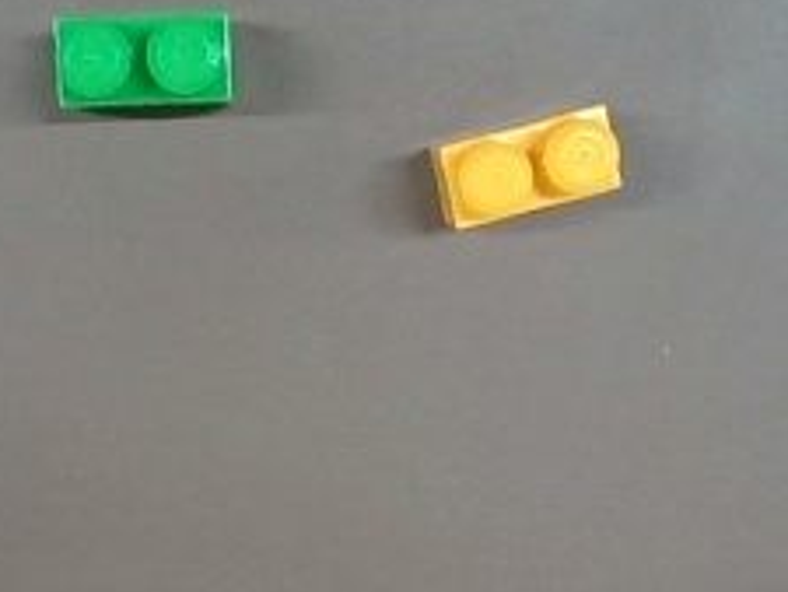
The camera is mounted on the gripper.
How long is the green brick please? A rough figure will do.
6cm
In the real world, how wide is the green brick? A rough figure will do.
3cm
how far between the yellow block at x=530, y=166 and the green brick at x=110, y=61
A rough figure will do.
15cm
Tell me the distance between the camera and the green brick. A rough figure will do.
47cm
